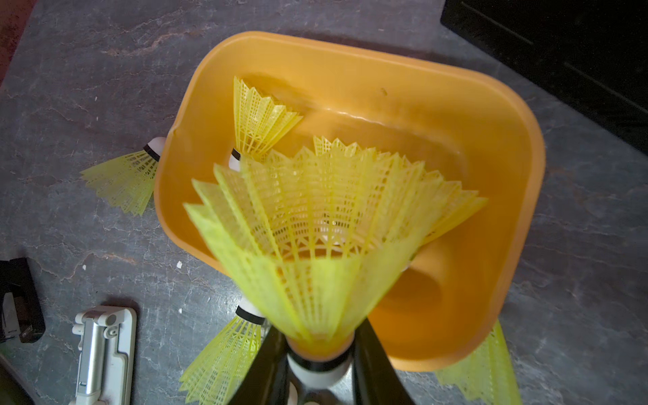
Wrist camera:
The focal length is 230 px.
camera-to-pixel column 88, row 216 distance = 29.1 centimetres
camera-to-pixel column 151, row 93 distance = 29.0 centimetres
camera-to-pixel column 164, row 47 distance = 29.4 centimetres
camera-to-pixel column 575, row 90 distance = 16.2 centimetres
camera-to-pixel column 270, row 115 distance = 18.7 centimetres
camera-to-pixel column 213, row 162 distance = 22.5 centimetres
